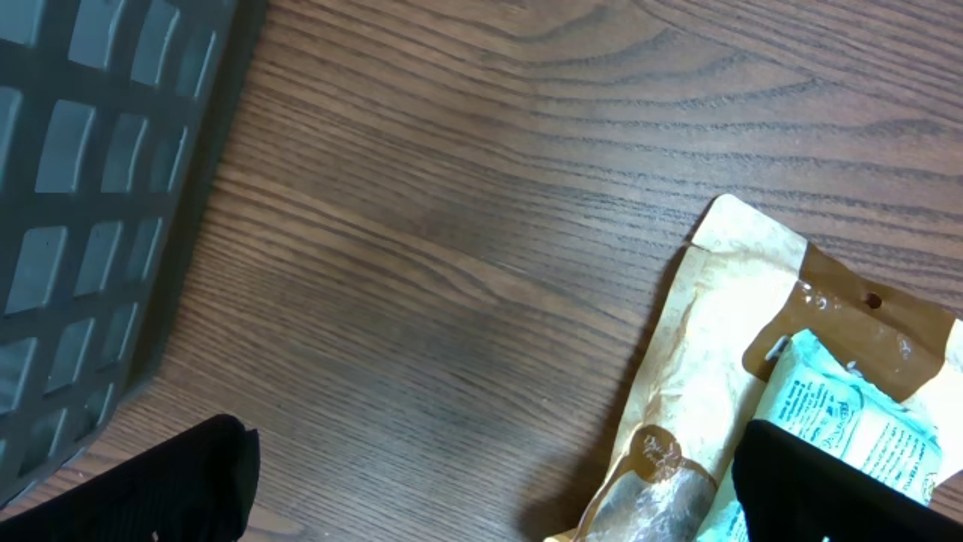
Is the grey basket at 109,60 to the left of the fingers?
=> yep
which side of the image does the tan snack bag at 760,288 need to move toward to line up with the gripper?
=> left
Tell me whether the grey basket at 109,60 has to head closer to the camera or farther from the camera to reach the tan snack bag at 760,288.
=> farther
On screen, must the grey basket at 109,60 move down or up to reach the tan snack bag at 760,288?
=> down
